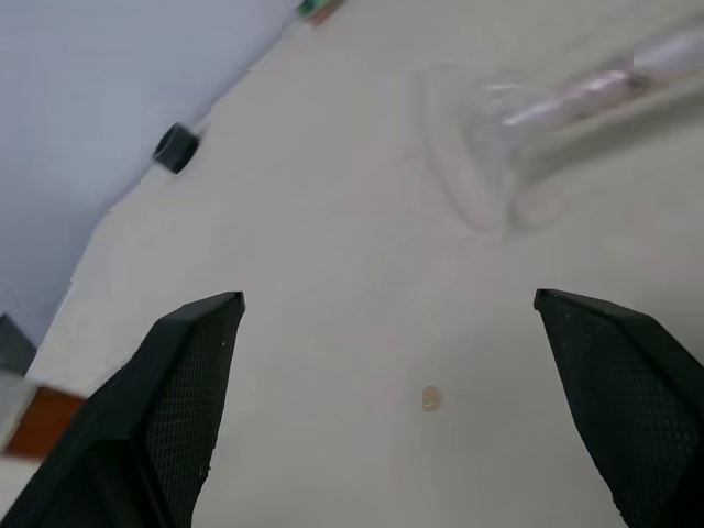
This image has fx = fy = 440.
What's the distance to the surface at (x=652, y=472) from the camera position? Approximately 2.5 inches.
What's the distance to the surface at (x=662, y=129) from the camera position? Approximately 5.8 inches.
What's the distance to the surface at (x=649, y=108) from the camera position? Approximately 6.1 inches.
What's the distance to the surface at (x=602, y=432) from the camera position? Approximately 3.0 inches.
